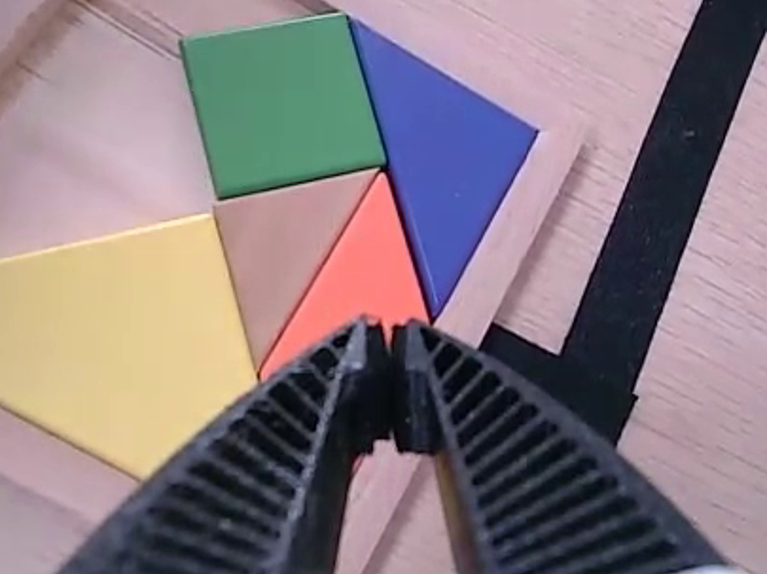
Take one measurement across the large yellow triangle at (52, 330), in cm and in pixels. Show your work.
Real size ≈ 3.7 cm
Edge pixels: (35, 252), (79, 448)
Size in pixels = √((79 - 35)² + (448 - 252)²) = 201 px
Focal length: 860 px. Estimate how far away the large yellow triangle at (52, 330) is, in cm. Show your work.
Distance = focal length × real size / size in pixels = 860 × 3.7 / 201 = 15.8 cm
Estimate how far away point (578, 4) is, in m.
0.211
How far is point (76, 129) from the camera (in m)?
0.175
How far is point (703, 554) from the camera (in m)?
0.084
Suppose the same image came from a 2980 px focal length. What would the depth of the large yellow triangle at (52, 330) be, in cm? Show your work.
Distance = focal length × real size / size in pixels = 2980 × 3.7 / 201 = 54.9 cm
